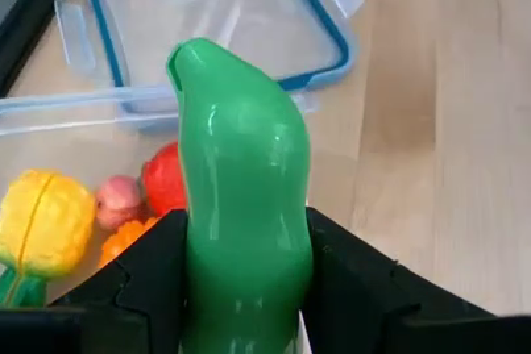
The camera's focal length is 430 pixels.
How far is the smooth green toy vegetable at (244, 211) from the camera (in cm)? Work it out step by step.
Physical size ≈ 2.2 cm
Endpoints: (188, 214), (304, 208)
Apparent size = √((304 − 188)² + (214 − 208)²) = 116 px
Depth = focal length × physical size ÷ apparent size = 430 × 2.2 ÷ 116 = 8.2 cm
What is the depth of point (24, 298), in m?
0.201
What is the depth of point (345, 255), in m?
0.076
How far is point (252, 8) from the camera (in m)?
0.326
